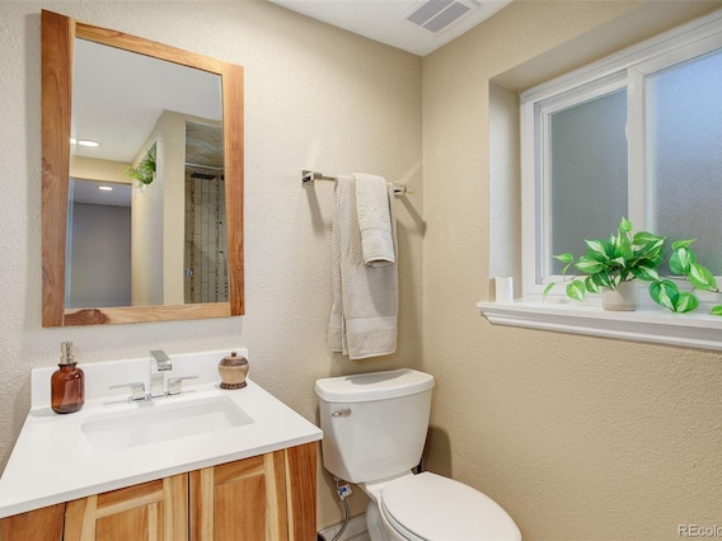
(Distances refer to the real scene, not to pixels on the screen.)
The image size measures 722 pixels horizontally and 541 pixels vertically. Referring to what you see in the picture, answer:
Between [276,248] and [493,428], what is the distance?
1.05 metres

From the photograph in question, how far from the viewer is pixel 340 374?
1.68m

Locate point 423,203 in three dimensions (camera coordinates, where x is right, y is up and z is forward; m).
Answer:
(0.28, 0.30, 1.90)

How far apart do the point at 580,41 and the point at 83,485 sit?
5.76 feet

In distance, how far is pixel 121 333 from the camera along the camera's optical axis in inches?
49.2

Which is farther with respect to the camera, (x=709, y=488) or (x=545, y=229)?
(x=545, y=229)

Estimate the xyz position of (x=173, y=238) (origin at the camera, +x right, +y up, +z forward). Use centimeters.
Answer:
(-61, 11, 135)

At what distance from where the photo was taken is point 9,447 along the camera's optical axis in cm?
110

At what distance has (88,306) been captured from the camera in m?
1.21

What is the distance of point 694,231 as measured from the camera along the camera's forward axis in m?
1.26

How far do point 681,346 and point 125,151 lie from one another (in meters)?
1.65

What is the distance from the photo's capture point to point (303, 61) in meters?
1.59

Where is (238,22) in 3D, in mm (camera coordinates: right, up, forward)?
(-429, 867, 1455)

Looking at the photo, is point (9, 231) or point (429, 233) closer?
point (9, 231)

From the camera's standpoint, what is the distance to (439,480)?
147cm

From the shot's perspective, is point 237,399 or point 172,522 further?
point 237,399

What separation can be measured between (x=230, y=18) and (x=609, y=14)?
3.95ft

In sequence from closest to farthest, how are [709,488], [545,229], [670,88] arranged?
[709,488] → [670,88] → [545,229]

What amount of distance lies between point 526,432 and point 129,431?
1262 mm

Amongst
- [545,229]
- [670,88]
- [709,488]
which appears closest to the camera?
[709,488]

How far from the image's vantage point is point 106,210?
1.24 metres

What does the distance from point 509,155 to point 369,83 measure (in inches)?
25.6

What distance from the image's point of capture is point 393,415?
1.52 meters
